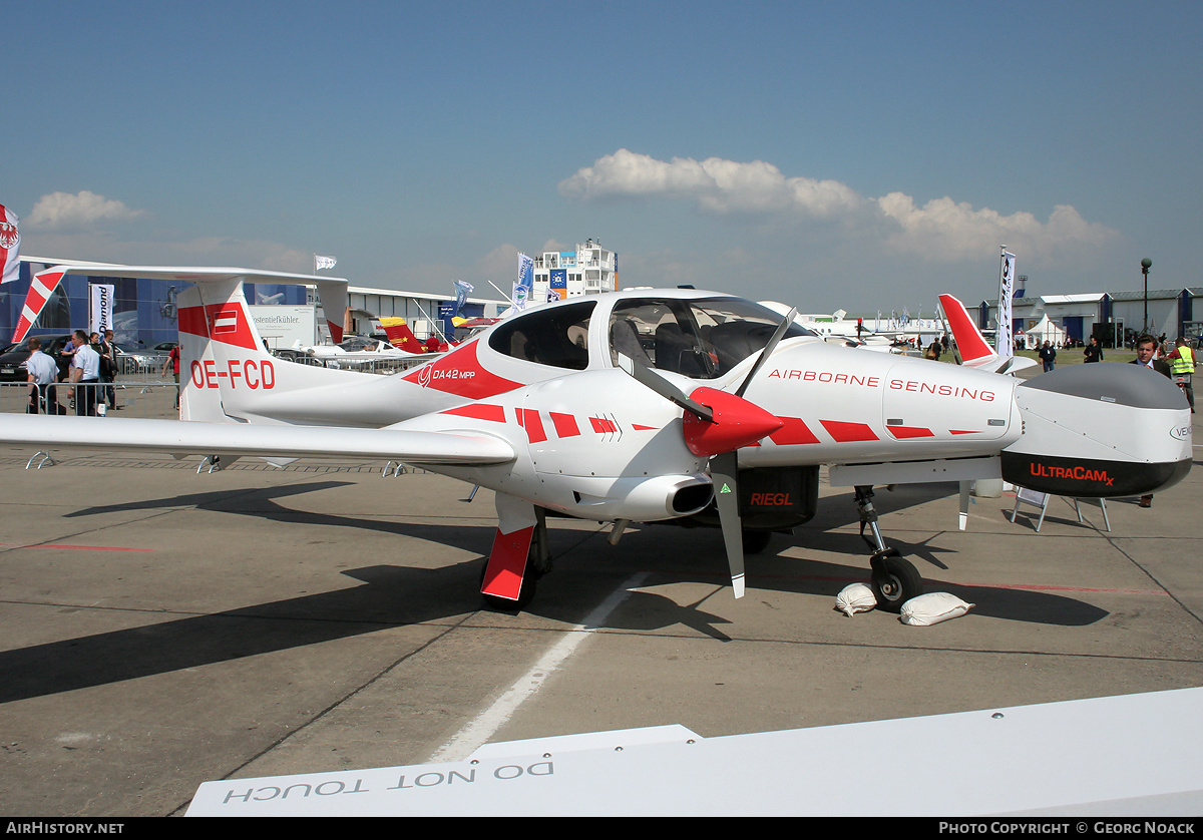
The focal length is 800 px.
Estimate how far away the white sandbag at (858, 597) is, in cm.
574.6
